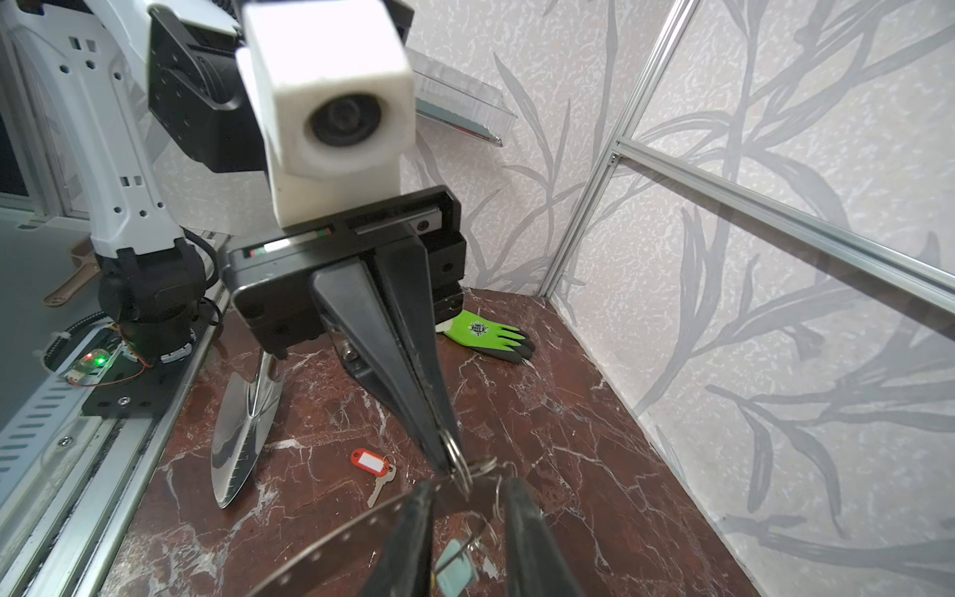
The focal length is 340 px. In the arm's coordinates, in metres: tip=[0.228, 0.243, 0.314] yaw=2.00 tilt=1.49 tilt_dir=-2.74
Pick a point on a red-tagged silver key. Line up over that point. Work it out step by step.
Red-tagged silver key: at (371, 460)
Spot straight below the gripper: below the picture
Error right in the picture ≈ -0.022 m
Error up in the picture ≈ 0.205 m
Picture right, in the arm's axes = (cos(yaw), sin(yaw)) = (cos(2.00), sin(2.00)) = (-0.416, 0.909)
Picture up, in the arm's axes = (-sin(yaw), cos(yaw)) = (-0.909, -0.416)
Move = error right · picture right + error up · picture up = -0.022 · (-0.416, 0.909) + 0.205 · (-0.909, -0.416) = (-0.177, -0.105) m
Goal = tip + move = (0.228, 0.243) + (-0.177, -0.105) = (0.051, 0.138) m
Length of the move = √((-0.177)² + (-0.105)²) = 0.206 m
Lined up already (within 0.02 m)? 0.206 ≥ 0.02, so no
